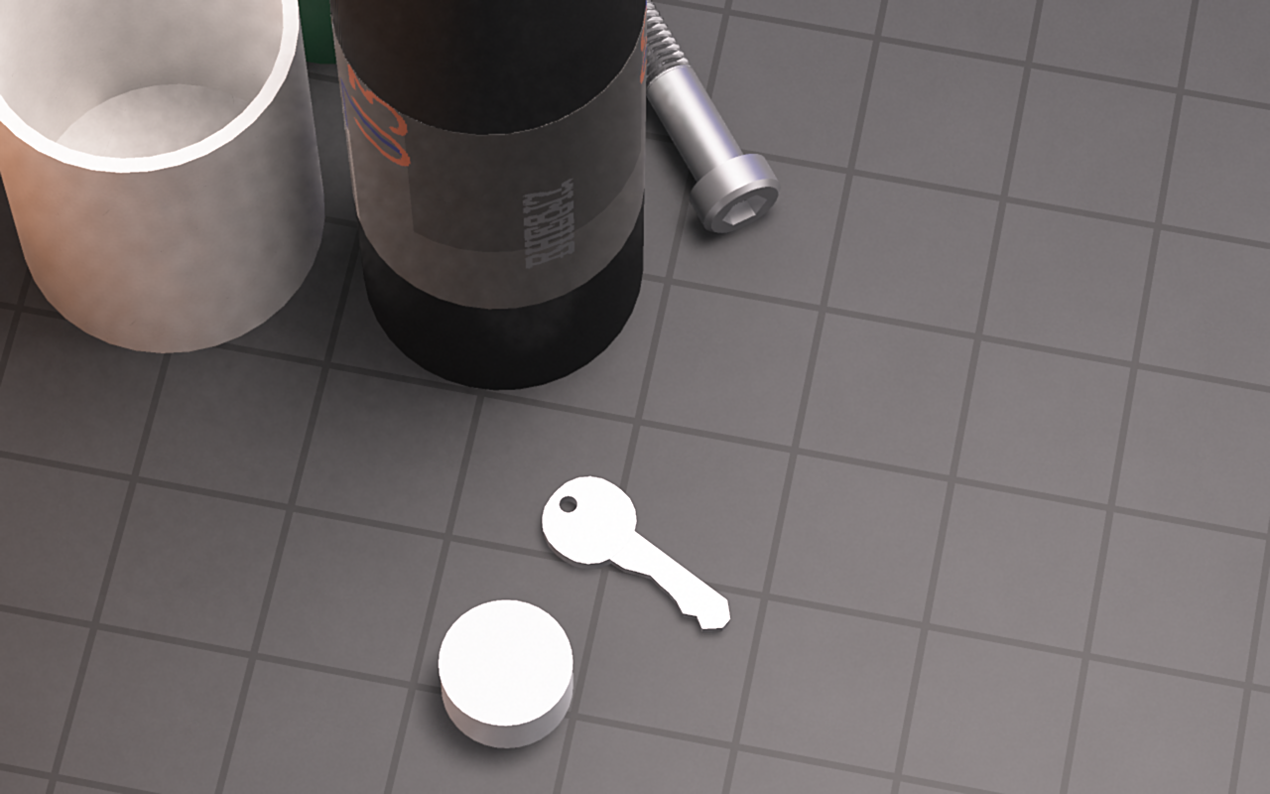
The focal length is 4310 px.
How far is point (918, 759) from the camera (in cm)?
87.7
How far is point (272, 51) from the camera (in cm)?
89.8
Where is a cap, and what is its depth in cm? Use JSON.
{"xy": [506, 674], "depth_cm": 87.0}
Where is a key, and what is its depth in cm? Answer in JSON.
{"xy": [623, 548], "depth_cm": 89.3}
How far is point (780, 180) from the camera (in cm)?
93.2
